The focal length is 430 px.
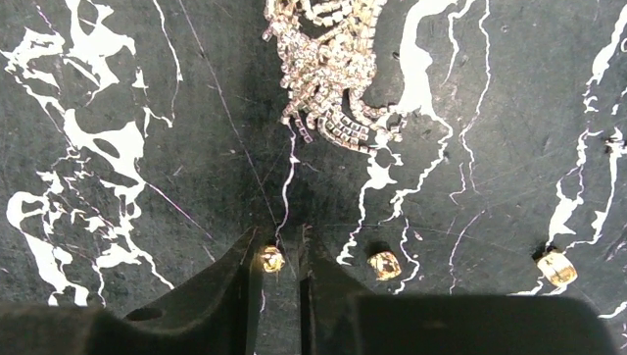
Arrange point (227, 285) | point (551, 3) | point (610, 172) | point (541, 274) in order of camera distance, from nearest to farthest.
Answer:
1. point (227, 285)
2. point (551, 3)
3. point (610, 172)
4. point (541, 274)

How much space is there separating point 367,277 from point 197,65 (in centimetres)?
10.0

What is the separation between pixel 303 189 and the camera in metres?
0.15

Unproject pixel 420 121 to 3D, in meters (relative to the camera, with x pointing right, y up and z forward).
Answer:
(0.033, 0.017, 0.134)

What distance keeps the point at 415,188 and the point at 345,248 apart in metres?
0.04

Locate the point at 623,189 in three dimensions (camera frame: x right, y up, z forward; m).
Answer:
(0.102, -0.004, 0.142)

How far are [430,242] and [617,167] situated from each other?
6.4 cm

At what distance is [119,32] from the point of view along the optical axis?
125 mm

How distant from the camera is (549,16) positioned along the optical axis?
117 mm

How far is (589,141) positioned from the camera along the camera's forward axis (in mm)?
134

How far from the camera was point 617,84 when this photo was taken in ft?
0.41

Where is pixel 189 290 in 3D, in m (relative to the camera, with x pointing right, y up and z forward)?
(-0.026, -0.023, 0.086)

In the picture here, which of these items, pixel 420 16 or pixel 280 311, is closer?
pixel 420 16

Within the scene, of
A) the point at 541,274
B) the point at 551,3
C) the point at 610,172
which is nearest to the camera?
the point at 551,3

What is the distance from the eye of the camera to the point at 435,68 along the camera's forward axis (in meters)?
0.12

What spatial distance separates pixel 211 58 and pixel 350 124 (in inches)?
1.84

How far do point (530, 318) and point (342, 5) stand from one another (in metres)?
0.10

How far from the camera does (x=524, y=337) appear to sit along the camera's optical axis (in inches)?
1.26

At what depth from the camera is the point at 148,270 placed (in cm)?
17.2

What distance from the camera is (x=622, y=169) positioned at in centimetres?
13.8

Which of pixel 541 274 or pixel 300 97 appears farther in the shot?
pixel 541 274

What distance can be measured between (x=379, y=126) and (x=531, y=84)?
0.149 feet
